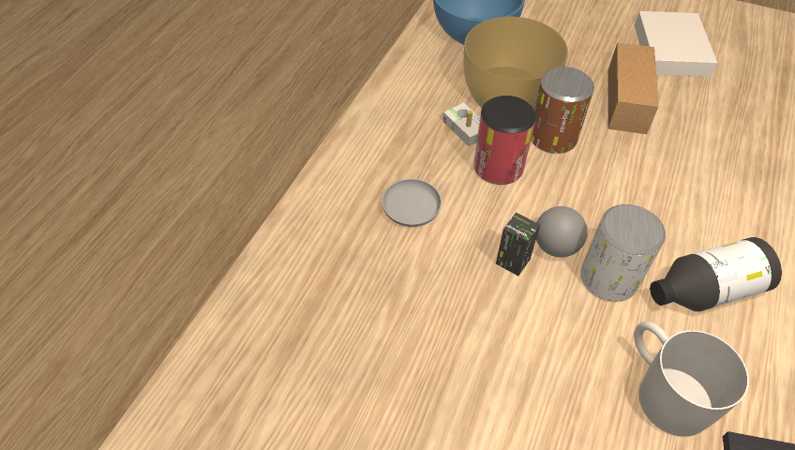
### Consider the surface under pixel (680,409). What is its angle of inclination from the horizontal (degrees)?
approximately 89°

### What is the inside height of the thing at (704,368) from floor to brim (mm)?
approximately 83 mm

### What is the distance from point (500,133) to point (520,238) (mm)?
approximately 155 mm

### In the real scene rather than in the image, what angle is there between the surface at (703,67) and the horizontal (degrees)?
approximately 90°

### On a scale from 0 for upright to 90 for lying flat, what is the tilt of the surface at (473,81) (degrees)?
approximately 6°

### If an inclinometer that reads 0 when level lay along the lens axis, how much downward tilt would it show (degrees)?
approximately 52°

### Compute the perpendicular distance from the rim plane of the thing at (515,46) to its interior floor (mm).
approximately 85 mm

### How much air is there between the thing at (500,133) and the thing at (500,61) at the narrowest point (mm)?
approximately 56 mm

